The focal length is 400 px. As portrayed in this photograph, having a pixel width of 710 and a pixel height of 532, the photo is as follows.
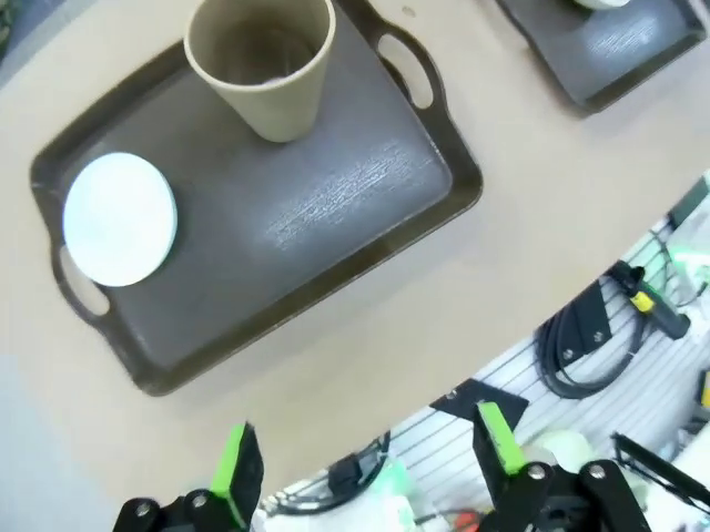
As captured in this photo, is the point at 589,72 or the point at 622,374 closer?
the point at 589,72

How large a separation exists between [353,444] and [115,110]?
1.390 ft

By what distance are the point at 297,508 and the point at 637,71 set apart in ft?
2.454

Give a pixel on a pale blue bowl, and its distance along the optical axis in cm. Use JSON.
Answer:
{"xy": [119, 218], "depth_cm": 31.6}

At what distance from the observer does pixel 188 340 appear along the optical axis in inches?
14.42

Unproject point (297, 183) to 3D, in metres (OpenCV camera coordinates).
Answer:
(-0.051, -0.082, 0.360)

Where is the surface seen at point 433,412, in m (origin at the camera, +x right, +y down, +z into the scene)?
(0.114, 0.200, 0.545)

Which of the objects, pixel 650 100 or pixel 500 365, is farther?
pixel 500 365

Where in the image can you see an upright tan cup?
(262,62)

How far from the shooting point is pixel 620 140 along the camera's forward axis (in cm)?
38.7

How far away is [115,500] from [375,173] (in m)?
0.487

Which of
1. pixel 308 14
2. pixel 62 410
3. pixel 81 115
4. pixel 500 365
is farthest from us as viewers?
pixel 500 365

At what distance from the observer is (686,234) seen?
0.554 metres

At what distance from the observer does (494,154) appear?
377mm

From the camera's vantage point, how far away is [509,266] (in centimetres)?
38.9

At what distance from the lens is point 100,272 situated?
1.003 feet

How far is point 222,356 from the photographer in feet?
1.139

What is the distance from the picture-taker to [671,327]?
528 millimetres

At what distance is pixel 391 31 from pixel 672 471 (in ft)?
2.079
